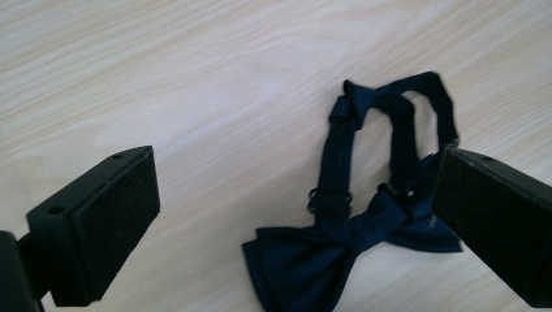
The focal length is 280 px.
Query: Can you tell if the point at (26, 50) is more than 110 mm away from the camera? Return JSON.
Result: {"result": true}
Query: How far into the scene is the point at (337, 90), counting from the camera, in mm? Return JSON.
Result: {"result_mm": 168}
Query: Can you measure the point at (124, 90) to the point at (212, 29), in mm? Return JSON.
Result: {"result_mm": 65}
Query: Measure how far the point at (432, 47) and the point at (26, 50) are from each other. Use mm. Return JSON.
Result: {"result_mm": 248}
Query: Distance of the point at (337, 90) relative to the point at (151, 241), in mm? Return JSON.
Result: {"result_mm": 135}
